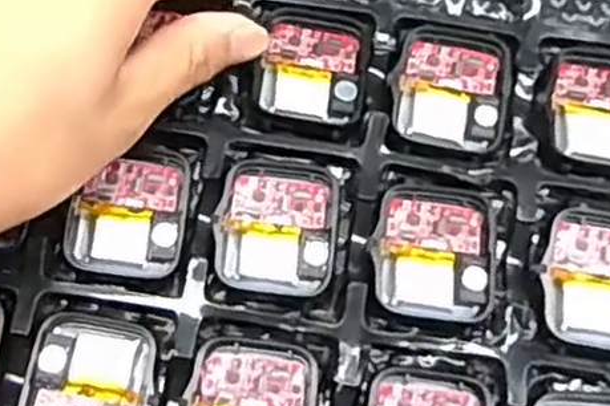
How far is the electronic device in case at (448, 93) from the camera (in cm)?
29.7
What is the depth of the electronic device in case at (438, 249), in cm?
27.6
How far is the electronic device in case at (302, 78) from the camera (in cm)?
29.9
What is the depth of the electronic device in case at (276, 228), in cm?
28.0
